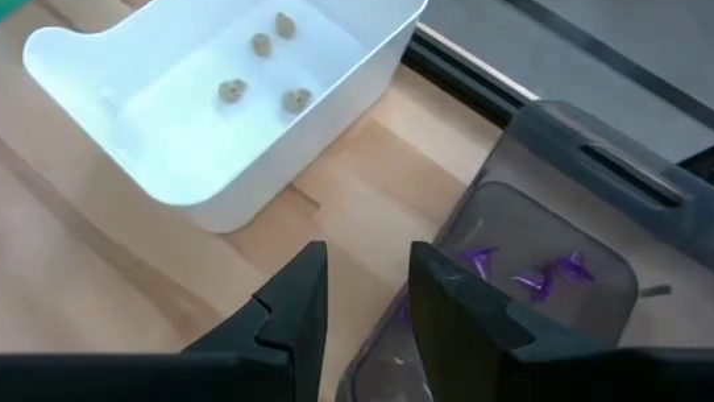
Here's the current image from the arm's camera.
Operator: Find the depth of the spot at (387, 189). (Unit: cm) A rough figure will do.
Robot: 29
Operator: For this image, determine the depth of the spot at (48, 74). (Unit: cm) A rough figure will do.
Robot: 21
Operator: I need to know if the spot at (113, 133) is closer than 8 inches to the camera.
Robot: no
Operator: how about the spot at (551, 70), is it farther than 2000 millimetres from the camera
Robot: no
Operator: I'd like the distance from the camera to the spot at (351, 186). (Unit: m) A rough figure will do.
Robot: 0.28
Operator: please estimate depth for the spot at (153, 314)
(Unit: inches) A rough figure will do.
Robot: 10
